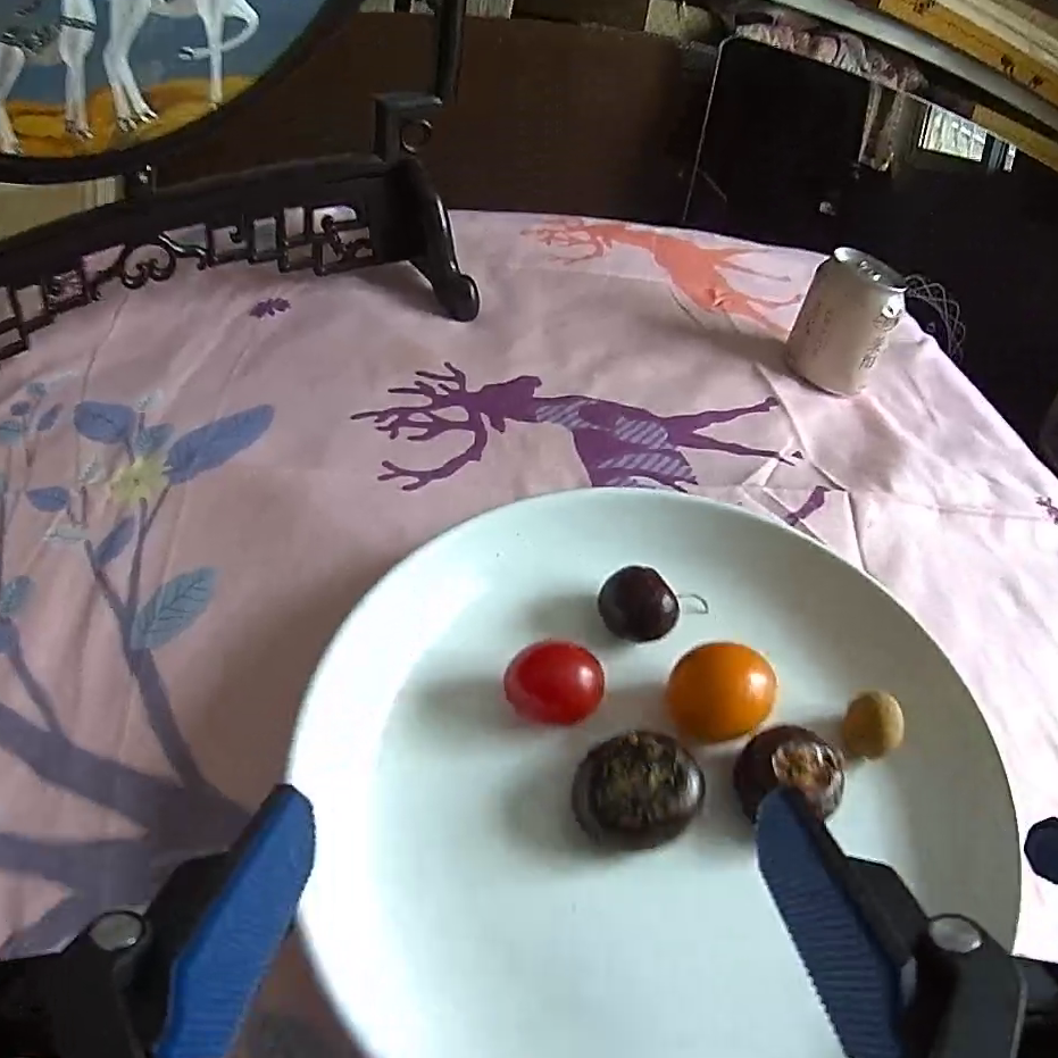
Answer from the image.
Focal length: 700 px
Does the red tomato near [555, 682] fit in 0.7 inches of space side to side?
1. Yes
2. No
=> 2.
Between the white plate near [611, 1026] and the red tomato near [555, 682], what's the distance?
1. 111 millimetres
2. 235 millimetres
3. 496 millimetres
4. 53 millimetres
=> 1.
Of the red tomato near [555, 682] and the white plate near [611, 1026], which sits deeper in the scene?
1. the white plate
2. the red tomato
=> 2.
